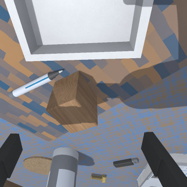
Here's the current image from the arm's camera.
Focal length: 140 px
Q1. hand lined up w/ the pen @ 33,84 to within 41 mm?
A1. No

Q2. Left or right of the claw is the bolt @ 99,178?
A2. Right

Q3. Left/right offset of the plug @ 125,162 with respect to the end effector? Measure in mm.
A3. Right 95 mm

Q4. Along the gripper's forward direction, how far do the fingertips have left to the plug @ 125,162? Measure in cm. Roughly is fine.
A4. Roughly 11 cm

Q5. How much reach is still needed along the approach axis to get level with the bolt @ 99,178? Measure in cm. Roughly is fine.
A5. Roughly 14 cm

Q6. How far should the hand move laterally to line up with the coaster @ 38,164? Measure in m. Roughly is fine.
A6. Left 0.10 m

